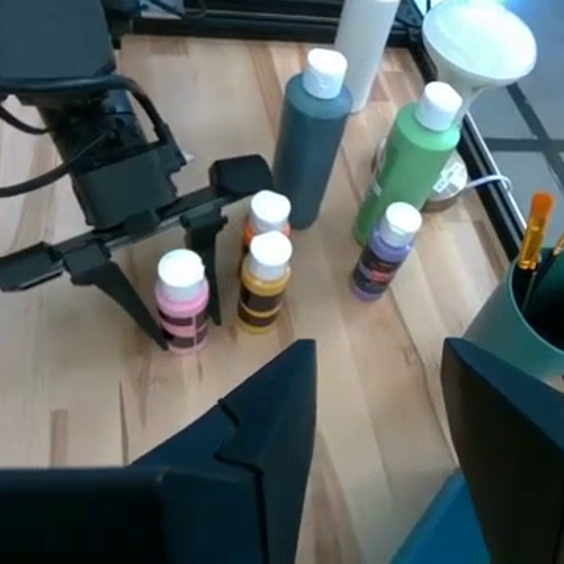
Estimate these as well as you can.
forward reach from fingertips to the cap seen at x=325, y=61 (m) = 0.28
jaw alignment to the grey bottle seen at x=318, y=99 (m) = 0.03 left, 0.05 up
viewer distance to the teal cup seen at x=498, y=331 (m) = 0.35
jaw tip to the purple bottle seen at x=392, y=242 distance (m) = 0.27
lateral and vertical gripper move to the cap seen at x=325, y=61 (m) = 0.02 left, 0.07 up
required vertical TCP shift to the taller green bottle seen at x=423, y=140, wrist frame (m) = 0.02 up
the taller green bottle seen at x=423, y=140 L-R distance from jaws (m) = 0.05 right
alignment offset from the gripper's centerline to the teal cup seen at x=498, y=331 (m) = 0.10 right, 0.10 down
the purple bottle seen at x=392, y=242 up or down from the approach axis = down
